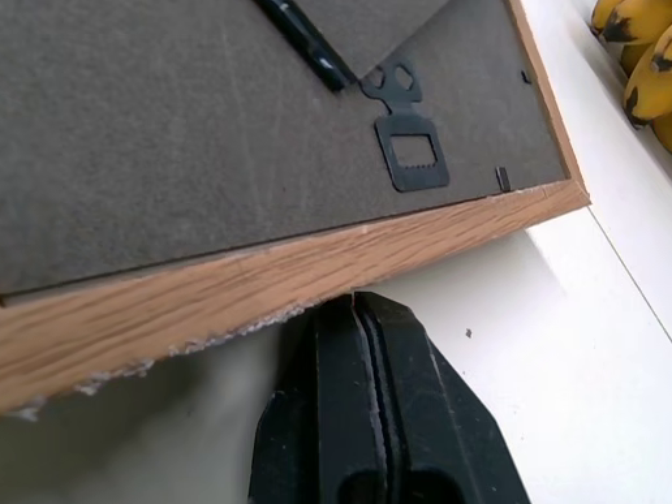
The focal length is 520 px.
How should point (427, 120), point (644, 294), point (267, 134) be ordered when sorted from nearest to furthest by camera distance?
point (267, 134) → point (427, 120) → point (644, 294)

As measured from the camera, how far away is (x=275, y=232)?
76 mm

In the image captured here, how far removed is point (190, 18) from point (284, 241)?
0.118 ft

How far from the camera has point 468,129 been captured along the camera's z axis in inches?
5.22

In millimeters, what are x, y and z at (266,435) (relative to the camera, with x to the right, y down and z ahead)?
(-9, 24, 64)

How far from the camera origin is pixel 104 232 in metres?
0.059

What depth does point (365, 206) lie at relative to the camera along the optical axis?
9.3 cm

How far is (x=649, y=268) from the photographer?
0.246 meters

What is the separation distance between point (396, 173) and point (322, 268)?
0.034 m

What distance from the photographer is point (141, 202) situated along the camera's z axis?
0.063m

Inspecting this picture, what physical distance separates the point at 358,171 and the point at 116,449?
6.1 cm

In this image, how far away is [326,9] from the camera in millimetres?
93

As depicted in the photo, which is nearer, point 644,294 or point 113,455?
point 113,455

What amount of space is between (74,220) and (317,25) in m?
0.056

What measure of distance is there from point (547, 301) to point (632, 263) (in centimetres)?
8.5

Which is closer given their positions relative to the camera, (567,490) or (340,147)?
(340,147)

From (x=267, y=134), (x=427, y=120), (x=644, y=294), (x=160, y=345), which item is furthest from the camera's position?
(x=644, y=294)

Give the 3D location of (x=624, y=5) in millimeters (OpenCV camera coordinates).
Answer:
(178, -153, 328)

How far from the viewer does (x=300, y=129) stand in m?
0.086

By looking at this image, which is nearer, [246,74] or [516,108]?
[246,74]

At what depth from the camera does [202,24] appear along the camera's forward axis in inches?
3.01

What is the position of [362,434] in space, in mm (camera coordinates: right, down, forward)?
(3, 22, 61)
